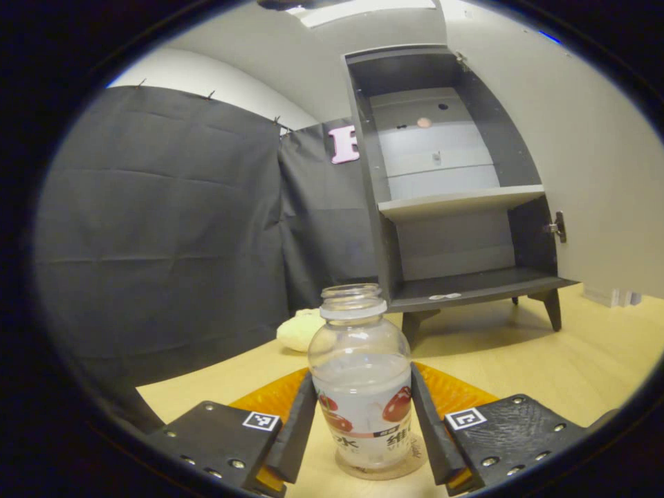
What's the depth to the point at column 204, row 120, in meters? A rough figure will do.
0.90 meters
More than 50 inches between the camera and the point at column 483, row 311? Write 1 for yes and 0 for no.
0
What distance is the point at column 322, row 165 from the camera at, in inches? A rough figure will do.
48 inches
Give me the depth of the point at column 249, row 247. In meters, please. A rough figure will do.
1.07 meters
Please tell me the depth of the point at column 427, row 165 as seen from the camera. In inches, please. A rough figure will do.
25 inches
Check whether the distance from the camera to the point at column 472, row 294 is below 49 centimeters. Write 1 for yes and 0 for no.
1
